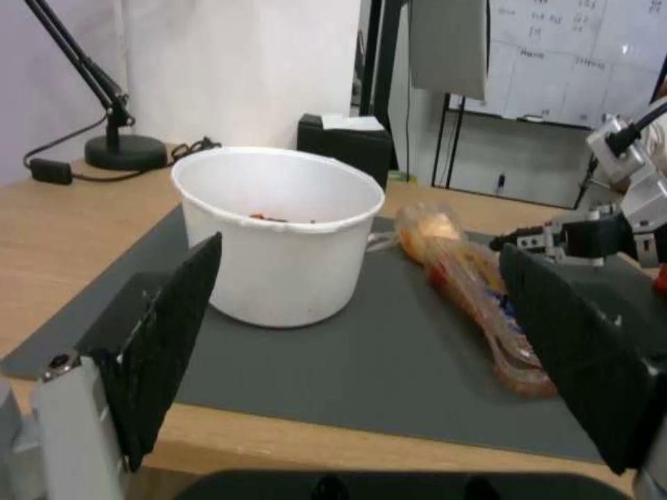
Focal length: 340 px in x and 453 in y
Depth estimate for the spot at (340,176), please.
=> Seen from the camera, the spot at (340,176) lies at a depth of 447 mm.
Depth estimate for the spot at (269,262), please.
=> Seen from the camera, the spot at (269,262) lies at a depth of 284 mm.
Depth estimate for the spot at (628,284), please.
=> Seen from the camera, the spot at (628,284) lies at a depth of 520 mm.
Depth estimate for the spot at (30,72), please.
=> Seen from the camera, the spot at (30,72) lies at a depth of 762 mm.
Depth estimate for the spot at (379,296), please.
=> Seen from the camera, the spot at (379,296) lies at a depth of 393 mm.
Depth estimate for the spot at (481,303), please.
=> Seen from the camera, the spot at (481,303) lies at a depth of 347 mm.
